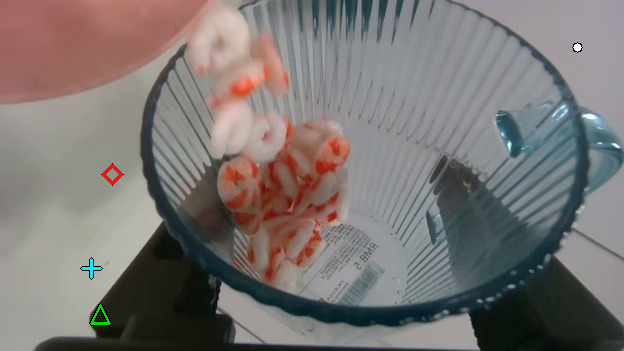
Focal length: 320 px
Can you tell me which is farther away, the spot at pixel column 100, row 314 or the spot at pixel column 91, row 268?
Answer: the spot at pixel column 91, row 268
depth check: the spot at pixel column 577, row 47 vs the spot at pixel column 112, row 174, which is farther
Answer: the spot at pixel column 577, row 47
